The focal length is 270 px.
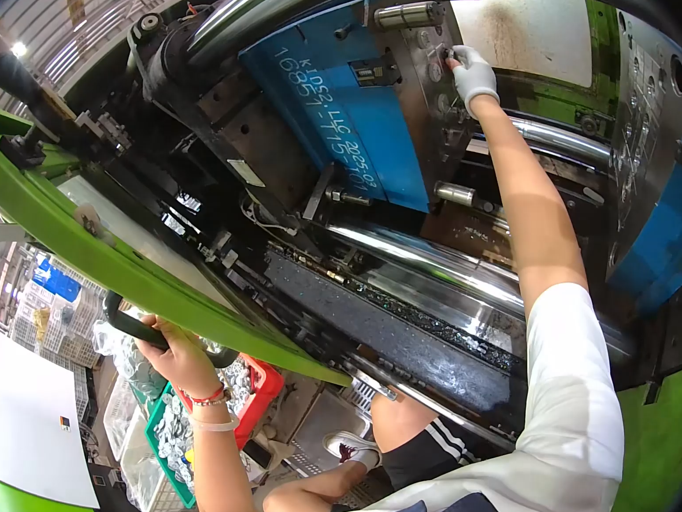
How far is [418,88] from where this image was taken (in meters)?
0.298

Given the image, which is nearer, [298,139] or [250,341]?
[250,341]

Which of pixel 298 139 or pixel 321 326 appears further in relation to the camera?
pixel 321 326

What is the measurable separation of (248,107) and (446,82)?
31.0 cm

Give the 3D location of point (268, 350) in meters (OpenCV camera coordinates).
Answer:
(-0.086, 0.113, 0.302)

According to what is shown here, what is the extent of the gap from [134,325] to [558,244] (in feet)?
1.454

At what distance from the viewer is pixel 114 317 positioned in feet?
0.614

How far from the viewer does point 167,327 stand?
243 mm

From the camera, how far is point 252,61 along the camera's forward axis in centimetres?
29.6

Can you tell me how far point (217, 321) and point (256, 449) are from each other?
95.4 centimetres

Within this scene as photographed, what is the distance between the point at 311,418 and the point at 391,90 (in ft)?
3.939

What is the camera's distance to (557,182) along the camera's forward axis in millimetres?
537

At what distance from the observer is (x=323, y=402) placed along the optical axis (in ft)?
3.470

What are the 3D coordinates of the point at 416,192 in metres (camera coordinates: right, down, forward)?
(0.122, -0.102, 0.418)

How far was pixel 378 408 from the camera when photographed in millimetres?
460

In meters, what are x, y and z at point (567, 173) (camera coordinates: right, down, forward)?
(0.590, -0.221, 0.497)

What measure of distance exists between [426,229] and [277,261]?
19.20 inches

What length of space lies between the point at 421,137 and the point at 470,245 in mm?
566

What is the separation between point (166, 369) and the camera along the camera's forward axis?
231 mm

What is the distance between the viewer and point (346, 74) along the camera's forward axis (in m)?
0.279
